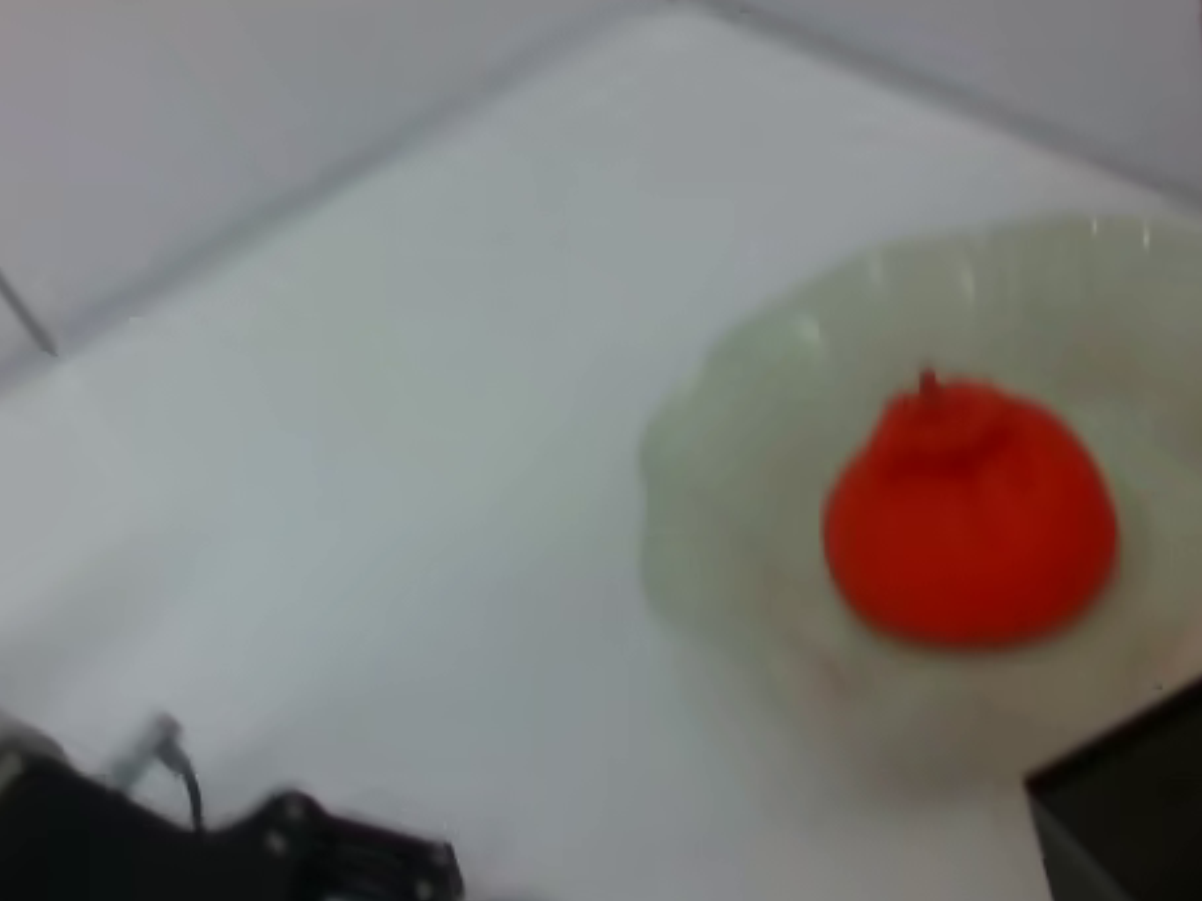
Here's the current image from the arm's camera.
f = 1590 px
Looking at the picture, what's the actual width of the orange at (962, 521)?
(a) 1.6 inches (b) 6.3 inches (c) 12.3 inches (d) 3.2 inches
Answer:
d
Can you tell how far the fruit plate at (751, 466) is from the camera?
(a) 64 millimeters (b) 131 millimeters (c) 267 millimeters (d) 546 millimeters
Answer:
d
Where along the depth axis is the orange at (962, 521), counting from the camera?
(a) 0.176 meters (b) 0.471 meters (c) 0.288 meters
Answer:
b
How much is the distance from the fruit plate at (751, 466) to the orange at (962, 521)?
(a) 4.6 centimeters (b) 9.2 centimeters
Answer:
b
